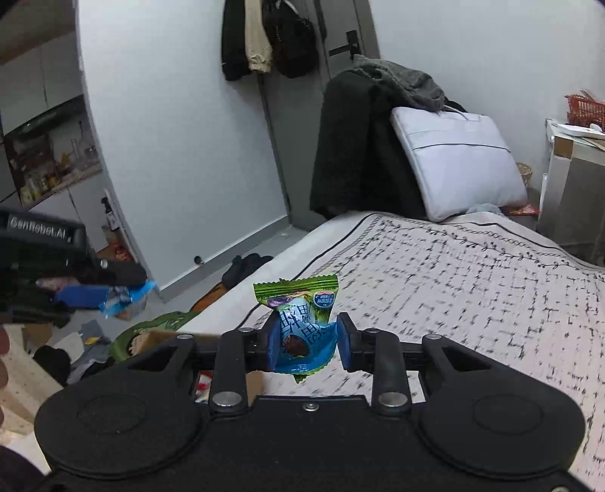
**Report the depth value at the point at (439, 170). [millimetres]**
About 553 millimetres.

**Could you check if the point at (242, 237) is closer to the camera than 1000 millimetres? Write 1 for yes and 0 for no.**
0

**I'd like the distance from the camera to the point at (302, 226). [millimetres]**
I'd say 1724 millimetres.

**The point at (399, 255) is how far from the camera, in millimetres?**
The point at (399, 255) sits about 511 millimetres away.

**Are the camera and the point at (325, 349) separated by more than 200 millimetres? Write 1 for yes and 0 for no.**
0

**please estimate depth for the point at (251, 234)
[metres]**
Roughly 1.626 metres from the viewpoint.

